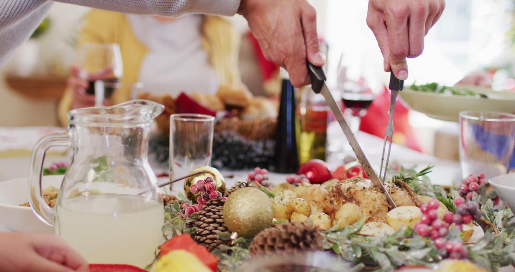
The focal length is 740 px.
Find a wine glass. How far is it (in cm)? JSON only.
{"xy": [353, 95], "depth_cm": 171.6}
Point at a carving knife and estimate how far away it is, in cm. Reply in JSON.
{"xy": [347, 132], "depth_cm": 118.7}
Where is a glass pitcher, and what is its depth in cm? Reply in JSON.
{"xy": [104, 185], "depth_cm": 101.1}
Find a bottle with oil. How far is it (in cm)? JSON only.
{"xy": [313, 125], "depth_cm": 165.3}
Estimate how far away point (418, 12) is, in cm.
117.7
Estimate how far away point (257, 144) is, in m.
1.632
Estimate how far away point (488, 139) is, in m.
1.359
